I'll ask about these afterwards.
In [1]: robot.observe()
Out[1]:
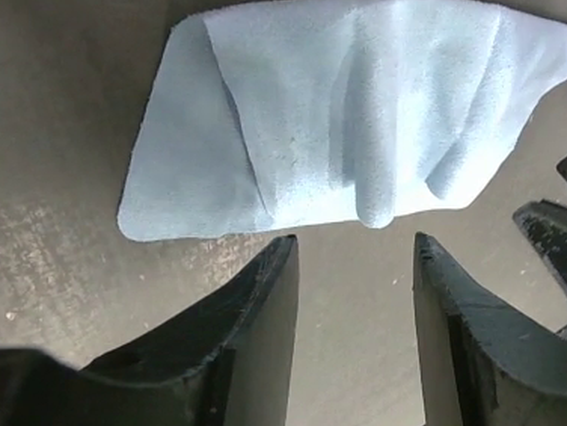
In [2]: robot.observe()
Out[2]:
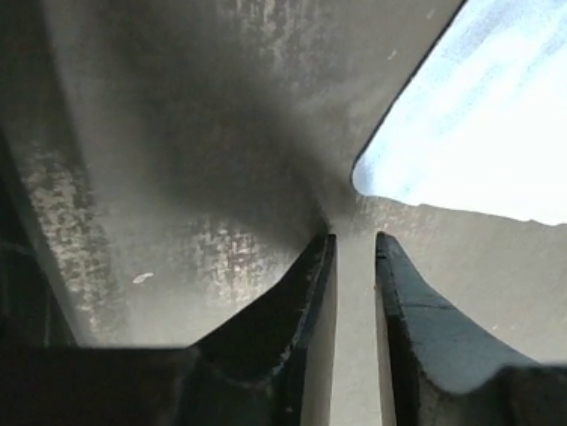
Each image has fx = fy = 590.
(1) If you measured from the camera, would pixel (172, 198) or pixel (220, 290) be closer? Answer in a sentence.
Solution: Comparing pixel (172, 198) and pixel (220, 290), the smaller distance from the camera belongs to pixel (172, 198).
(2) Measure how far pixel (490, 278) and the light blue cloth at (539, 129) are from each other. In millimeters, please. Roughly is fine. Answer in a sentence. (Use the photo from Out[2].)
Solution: Taking depth into account, pixel (490, 278) and the light blue cloth at (539, 129) are 73 millimetres apart.
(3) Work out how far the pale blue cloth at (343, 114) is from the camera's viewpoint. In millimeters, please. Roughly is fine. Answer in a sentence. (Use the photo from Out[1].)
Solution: The pale blue cloth at (343, 114) lies at roughly 146 millimetres from the camera.
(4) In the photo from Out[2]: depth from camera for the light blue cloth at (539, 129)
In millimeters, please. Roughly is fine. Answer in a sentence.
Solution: The camera is separated from the light blue cloth at (539, 129) by 153 millimetres.
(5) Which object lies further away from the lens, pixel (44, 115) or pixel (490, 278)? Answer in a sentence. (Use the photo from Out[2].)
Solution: Depth comparison of pixel (44, 115) and pixel (490, 278): the farther is pixel (490, 278).
